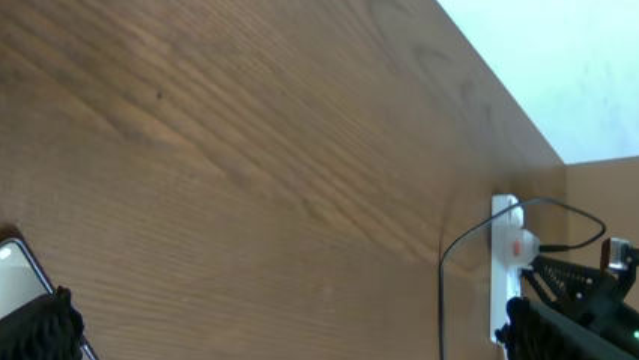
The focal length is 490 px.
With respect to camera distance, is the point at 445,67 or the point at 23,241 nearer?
the point at 23,241

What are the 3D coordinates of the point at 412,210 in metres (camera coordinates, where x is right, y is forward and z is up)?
(0.103, 0.549, -0.033)

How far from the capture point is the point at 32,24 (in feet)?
0.80

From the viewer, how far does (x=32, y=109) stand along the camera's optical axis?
24.1 centimetres

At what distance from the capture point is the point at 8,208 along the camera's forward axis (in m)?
0.23

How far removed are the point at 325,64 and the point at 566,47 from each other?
48.1cm

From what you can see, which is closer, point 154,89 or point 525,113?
point 154,89

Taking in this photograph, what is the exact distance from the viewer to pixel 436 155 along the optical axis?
2.008 ft

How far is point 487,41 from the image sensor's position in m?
0.74

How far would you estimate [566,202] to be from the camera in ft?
3.67

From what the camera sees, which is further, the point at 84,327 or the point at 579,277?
the point at 579,277

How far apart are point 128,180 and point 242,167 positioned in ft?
0.30

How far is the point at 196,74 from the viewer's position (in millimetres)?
326

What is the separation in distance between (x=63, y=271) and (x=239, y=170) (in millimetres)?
137

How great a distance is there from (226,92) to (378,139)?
0.20 metres

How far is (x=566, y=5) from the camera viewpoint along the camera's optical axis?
650 mm

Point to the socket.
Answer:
(504, 289)

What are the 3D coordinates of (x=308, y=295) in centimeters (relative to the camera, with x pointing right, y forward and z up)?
(-0.9, 40.0, -9.3)
